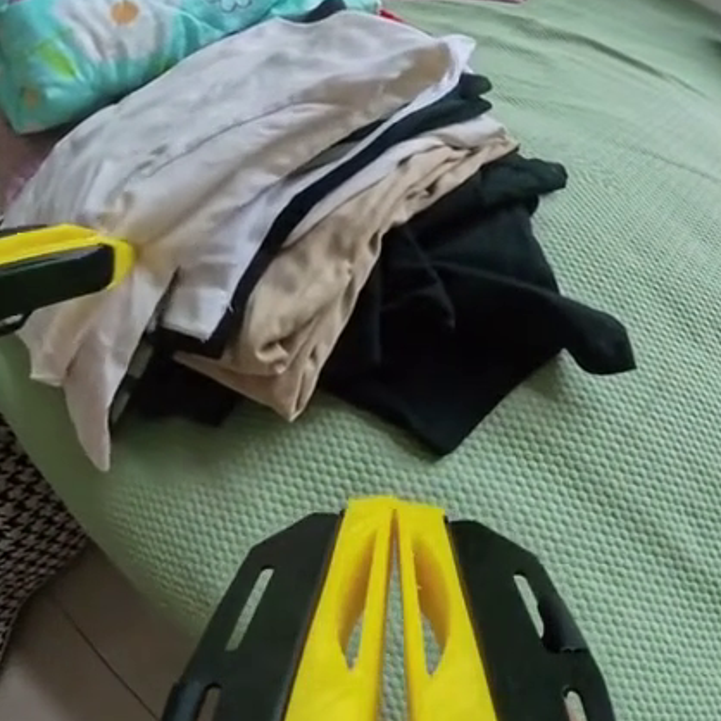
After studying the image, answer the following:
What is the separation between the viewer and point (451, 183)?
14.49 inches

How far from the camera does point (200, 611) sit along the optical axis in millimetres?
292

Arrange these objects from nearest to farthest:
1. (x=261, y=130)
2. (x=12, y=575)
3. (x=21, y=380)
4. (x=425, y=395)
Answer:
(x=261, y=130) → (x=425, y=395) → (x=21, y=380) → (x=12, y=575)

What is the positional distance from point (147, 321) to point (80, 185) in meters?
0.14

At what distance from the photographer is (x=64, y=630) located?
681mm

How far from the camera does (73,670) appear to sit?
643mm

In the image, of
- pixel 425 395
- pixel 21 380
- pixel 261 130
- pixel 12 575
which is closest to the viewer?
pixel 261 130

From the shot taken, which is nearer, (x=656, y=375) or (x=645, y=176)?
(x=656, y=375)

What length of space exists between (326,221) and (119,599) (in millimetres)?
738

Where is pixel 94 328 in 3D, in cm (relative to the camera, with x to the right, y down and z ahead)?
(-16.8, -2.9, 29.0)

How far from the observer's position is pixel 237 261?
0.942 feet

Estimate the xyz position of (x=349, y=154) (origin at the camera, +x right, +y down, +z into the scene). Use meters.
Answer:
(-0.009, -0.137, 0.315)

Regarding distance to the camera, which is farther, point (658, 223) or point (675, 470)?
point (658, 223)

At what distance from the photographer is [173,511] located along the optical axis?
32.0cm

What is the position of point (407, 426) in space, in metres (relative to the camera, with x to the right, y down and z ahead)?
(0.032, 0.044, 0.323)

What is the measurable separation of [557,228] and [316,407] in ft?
0.86

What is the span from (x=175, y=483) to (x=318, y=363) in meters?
0.14

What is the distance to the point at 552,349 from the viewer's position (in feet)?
1.08

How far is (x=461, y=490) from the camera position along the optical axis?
0.30m

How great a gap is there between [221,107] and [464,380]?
248 millimetres

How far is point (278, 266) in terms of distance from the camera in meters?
0.30

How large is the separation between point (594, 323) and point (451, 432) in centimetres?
12.7

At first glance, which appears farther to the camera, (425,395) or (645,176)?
(645,176)
